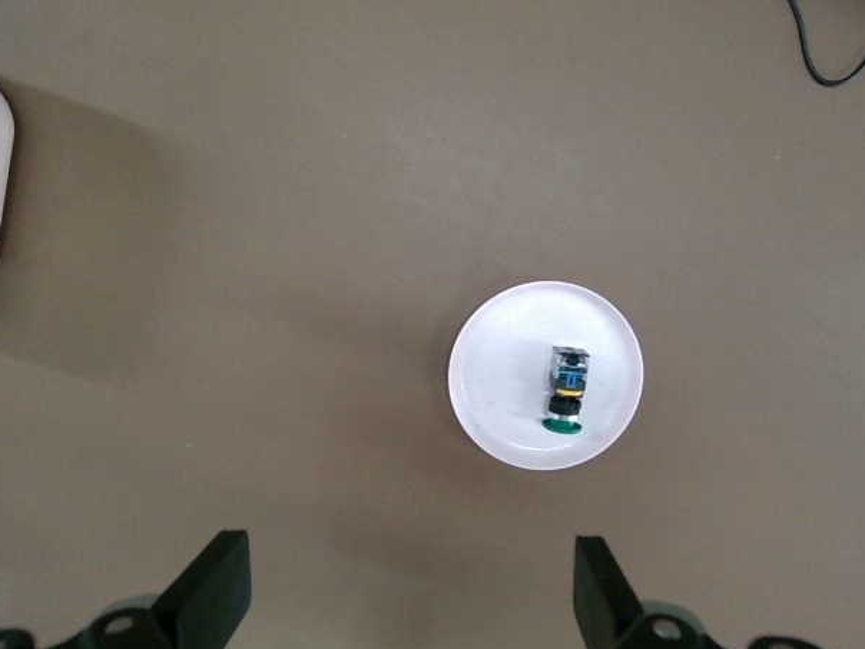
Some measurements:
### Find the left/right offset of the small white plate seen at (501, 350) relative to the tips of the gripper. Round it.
right by 6 centimeters

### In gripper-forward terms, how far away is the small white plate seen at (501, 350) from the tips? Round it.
38 centimeters

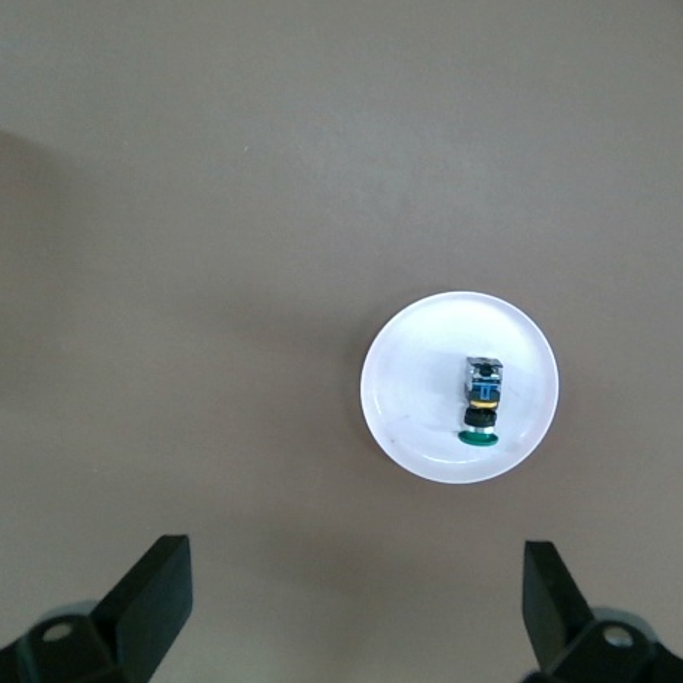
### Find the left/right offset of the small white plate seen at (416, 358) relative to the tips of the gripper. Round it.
right by 3 centimeters

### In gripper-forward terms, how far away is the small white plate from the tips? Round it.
38 centimeters

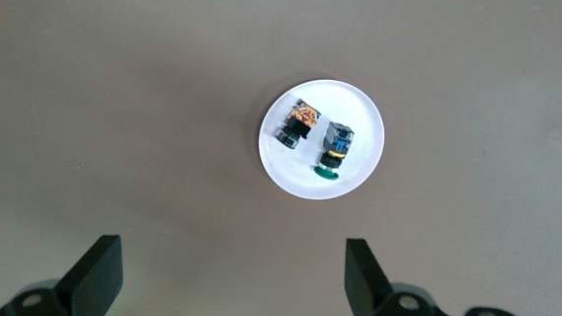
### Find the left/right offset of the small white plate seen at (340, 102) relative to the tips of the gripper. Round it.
right by 13 centimeters

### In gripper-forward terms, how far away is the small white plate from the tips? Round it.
40 centimeters

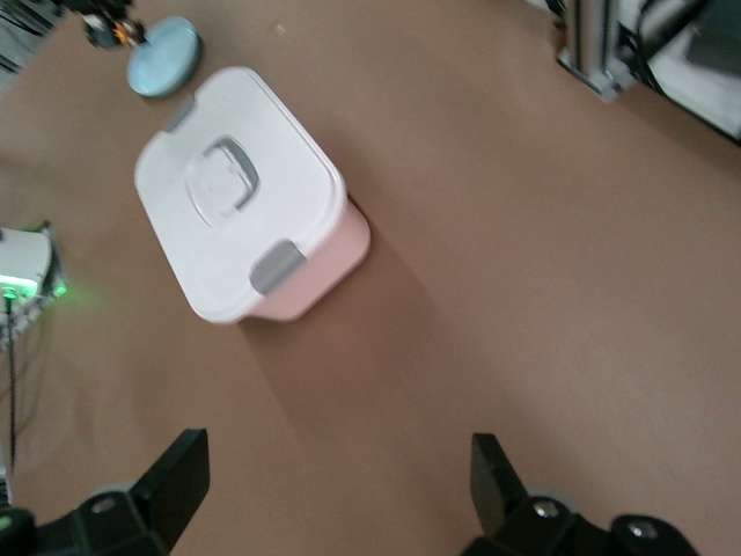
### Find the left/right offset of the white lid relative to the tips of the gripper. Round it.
left by 14 centimeters

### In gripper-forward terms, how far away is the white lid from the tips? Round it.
39 centimeters

